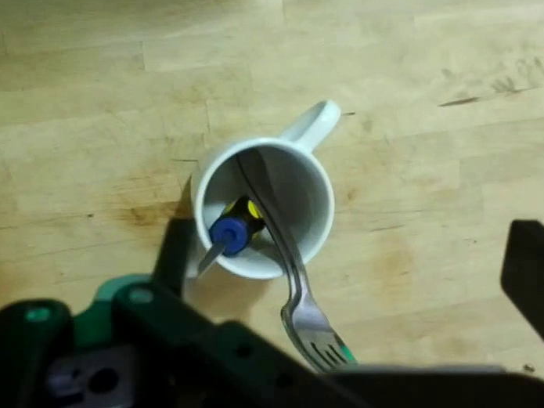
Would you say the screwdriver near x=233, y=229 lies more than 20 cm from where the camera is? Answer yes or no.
yes
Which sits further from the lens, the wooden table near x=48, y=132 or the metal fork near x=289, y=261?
wooden table
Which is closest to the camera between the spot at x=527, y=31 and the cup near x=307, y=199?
cup near x=307, y=199
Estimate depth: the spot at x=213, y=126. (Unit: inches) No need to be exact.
16
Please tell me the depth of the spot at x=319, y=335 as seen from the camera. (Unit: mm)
309
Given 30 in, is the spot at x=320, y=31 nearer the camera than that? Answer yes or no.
yes
